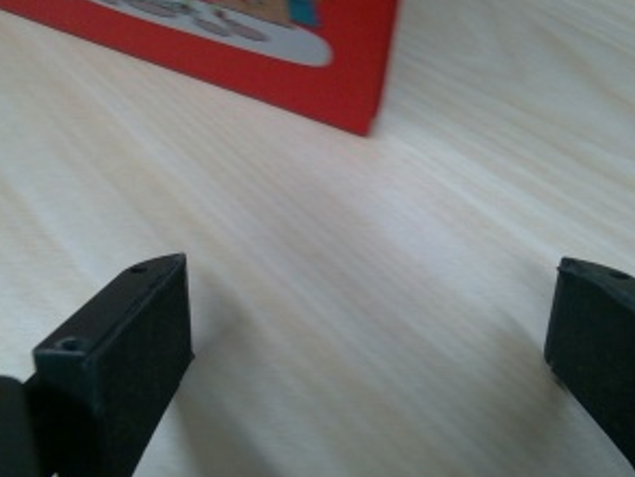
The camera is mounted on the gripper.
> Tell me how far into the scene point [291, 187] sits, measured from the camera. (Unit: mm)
About 124 mm
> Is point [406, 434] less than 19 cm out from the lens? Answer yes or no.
Yes
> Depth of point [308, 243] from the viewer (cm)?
About 11.6 cm
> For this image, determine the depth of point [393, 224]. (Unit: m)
About 0.118 m
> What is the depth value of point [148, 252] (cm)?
About 11.5 cm
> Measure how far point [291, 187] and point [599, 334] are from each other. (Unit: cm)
About 7.7 cm
